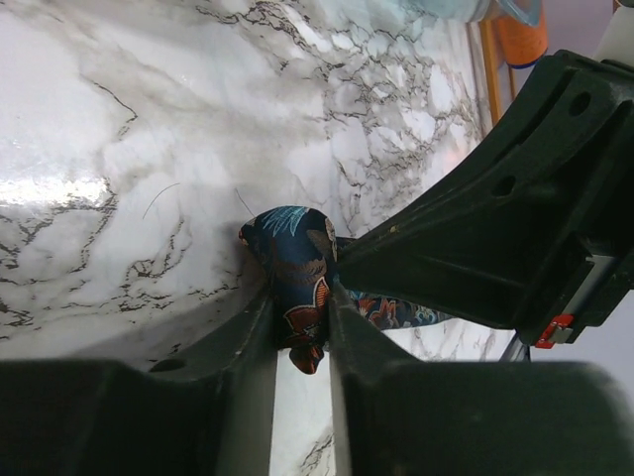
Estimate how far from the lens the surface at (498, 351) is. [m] 0.549 m from the camera.
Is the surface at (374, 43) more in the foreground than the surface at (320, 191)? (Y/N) N
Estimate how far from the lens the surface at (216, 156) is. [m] Maybe 0.145 m.
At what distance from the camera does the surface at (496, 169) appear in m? 0.143 m or so.
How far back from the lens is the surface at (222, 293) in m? Around 0.145 m.
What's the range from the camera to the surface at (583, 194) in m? Depth: 0.126 m.
